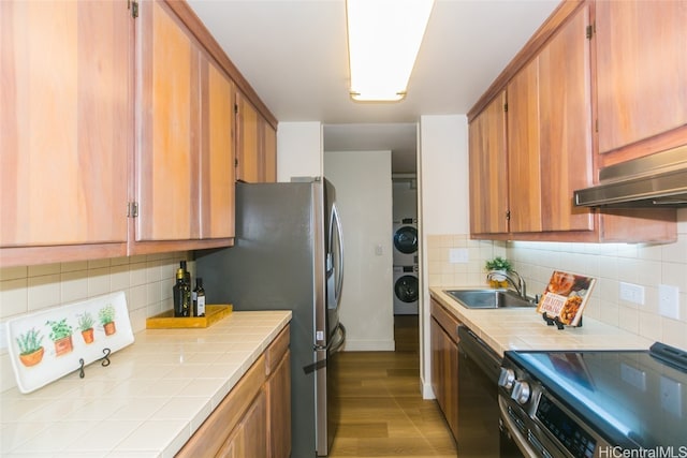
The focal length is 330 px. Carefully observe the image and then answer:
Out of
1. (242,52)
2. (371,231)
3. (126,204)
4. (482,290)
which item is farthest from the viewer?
(371,231)

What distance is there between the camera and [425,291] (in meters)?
2.78

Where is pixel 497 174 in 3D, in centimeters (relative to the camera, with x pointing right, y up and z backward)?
(103, 36, -222)

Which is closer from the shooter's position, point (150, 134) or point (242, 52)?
point (150, 134)

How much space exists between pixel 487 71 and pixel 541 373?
1.75m

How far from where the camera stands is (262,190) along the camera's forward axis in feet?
6.64

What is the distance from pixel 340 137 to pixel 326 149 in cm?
54

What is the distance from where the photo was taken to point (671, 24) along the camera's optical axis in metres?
0.95

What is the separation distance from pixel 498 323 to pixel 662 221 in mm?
782

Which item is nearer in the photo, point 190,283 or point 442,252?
point 190,283

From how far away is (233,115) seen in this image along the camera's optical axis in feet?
6.58

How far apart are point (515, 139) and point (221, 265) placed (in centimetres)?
189

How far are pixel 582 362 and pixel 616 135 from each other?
2.65ft

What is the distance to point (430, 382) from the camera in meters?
2.77

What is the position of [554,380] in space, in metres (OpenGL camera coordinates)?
(0.65, -0.47, -1.04)

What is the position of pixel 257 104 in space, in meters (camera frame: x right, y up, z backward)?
(-0.63, 0.90, -2.42)

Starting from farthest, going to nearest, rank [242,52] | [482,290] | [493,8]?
[482,290]
[242,52]
[493,8]

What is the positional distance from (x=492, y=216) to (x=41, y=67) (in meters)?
2.35

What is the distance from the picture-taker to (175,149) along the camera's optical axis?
1.36 meters

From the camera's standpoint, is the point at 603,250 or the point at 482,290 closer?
the point at 603,250

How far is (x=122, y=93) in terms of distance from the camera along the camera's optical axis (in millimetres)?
1069

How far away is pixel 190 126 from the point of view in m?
1.49

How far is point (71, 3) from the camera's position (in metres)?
0.88
